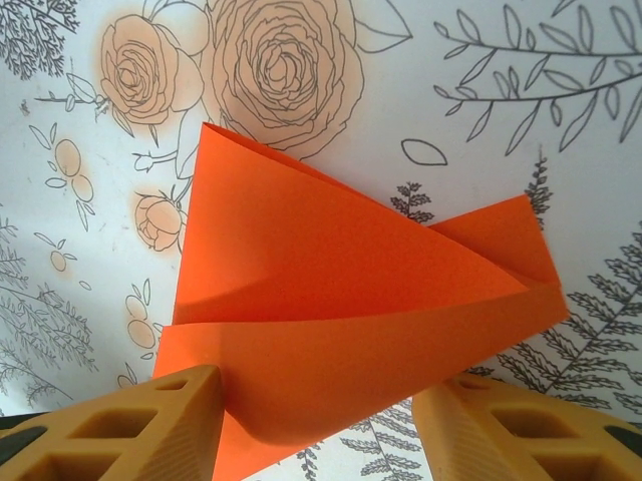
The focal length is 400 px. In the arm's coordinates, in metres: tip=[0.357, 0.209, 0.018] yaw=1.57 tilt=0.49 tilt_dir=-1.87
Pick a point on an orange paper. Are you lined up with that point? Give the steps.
Orange paper: pixel (331, 306)
Going straight down, the gripper lands at: (324, 383)
Offset right in the image ≈ 0.003 m
Offset up in the image ≈ 0.022 m
Image right, in the arm's axes = (cos(yaw), sin(yaw)) = (cos(1.57), sin(1.57)) = (0.001, 1.000)
Image up, in the arm's axes = (-sin(yaw), cos(yaw)) = (-1.000, 0.001)
Move = offset right × image right + offset up × image up = 0.003 × (0.001, 1.000) + 0.022 × (-1.000, 0.001) = (-0.022, 0.003) m
Target = tip + move = (0.357, 0.209) + (-0.022, 0.003) = (0.335, 0.212) m
Length of the move = √((-0.022)² + 0.003²) = 0.022 m
Lined up (within 0.02 m)? 0.022 ≥ 0.02, so no
